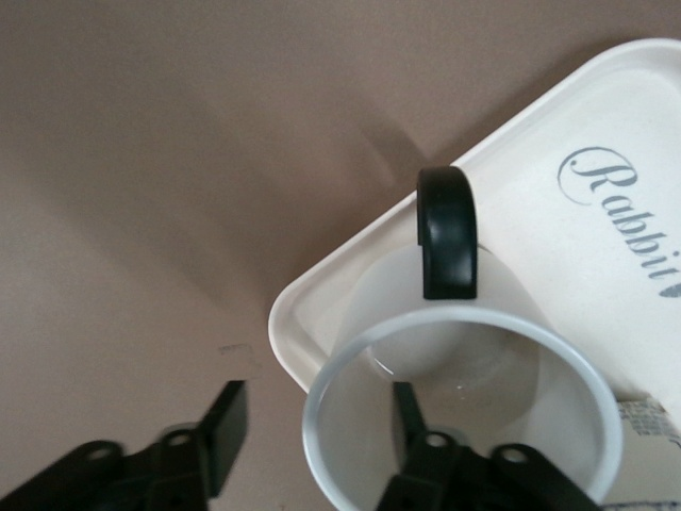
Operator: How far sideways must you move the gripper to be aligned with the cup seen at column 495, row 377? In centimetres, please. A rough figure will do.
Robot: 9 cm to the right
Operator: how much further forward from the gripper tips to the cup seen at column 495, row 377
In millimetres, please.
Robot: 39 mm
